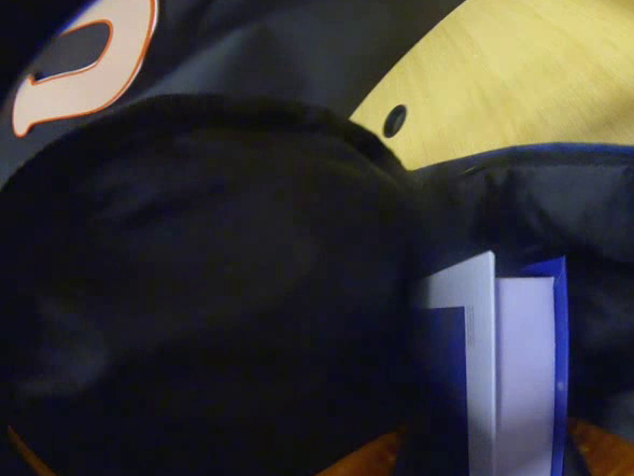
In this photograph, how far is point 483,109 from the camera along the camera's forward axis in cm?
30.1

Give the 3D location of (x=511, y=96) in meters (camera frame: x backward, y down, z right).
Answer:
(-0.267, -0.161, 0.165)

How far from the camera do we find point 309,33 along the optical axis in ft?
1.341

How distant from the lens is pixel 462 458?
0.098 metres

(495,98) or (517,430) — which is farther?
(495,98)

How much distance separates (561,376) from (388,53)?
546 mm

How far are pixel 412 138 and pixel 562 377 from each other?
15.31 inches

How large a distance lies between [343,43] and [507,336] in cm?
49.9

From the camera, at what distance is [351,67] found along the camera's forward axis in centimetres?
49.2

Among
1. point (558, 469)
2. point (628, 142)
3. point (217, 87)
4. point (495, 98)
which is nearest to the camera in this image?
point (558, 469)

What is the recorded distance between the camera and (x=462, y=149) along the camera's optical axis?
1.061 ft

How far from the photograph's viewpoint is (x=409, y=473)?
88 mm

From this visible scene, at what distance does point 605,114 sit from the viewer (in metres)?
0.175

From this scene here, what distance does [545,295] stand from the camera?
0.090 m

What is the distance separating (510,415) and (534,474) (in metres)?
0.031

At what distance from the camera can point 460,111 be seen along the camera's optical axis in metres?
0.335

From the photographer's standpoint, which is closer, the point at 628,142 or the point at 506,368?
the point at 506,368

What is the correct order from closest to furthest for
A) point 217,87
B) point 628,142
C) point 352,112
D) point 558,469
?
1. point 558,469
2. point 628,142
3. point 217,87
4. point 352,112

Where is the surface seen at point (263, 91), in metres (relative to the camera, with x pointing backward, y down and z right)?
(-0.494, -0.250, -0.106)

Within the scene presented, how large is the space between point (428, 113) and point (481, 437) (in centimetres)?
40.0

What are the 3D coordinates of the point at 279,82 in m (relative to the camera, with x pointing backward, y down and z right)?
(-0.488, -0.264, -0.083)

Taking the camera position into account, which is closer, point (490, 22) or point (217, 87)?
point (490, 22)

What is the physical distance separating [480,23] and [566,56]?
0.167 metres
